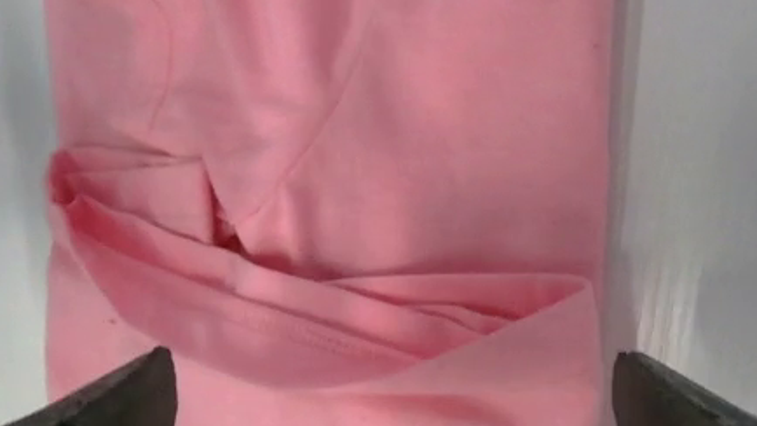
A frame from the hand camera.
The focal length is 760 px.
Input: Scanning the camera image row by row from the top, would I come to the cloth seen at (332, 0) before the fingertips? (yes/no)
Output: Yes.
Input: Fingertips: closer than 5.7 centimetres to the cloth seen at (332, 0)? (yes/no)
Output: No.
